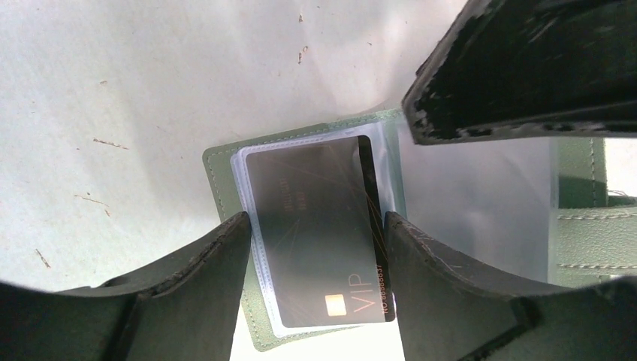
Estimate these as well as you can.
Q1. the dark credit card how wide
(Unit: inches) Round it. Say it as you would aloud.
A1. two inches

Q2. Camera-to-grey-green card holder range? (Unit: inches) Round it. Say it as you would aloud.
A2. six inches

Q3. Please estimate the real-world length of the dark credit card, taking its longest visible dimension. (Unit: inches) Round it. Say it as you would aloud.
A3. three inches

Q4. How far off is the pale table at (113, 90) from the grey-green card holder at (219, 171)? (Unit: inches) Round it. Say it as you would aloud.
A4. two inches

